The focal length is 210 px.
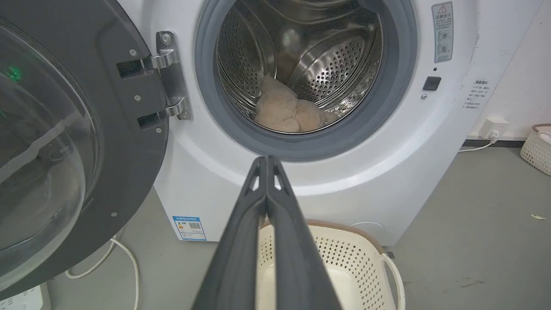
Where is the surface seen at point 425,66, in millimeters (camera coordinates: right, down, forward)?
(234, -128, 312)

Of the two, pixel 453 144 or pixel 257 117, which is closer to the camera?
pixel 453 144

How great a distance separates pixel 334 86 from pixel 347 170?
0.375m

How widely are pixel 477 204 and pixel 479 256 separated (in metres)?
0.233

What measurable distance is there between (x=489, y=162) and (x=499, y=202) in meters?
0.270

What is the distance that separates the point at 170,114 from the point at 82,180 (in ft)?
0.492

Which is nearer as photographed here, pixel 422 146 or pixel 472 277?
pixel 422 146

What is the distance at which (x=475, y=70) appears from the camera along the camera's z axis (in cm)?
29.2

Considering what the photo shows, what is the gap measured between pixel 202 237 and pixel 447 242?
73.2 cm

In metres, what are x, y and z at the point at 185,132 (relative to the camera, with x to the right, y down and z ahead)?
(-0.164, -0.033, 0.394)

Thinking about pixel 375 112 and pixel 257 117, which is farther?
pixel 257 117

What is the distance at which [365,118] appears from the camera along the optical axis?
1.270 feet

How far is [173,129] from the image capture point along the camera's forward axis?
1.242 ft

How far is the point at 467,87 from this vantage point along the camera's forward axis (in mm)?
307

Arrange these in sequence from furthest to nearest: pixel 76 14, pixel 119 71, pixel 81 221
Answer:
pixel 81 221 > pixel 119 71 > pixel 76 14

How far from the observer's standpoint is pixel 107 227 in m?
0.331

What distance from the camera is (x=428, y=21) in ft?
0.907

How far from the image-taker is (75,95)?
23.4 cm

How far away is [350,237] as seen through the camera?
491 mm

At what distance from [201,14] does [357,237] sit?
0.528 meters

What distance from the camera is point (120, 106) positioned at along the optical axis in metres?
0.270

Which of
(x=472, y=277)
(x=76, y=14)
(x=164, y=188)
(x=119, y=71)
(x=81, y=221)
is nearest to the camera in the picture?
(x=76, y=14)

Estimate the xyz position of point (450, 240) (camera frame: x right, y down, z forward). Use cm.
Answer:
(54.9, 27.7, 62.3)
